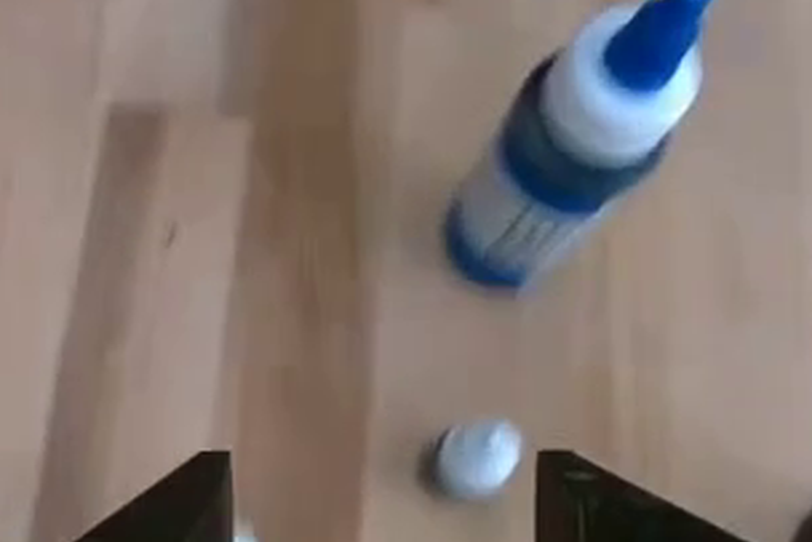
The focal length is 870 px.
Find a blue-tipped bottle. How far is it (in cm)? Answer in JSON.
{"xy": [607, 94], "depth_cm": 17.2}
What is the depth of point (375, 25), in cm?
28.1
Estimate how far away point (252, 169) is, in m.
0.264
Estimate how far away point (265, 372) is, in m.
0.249
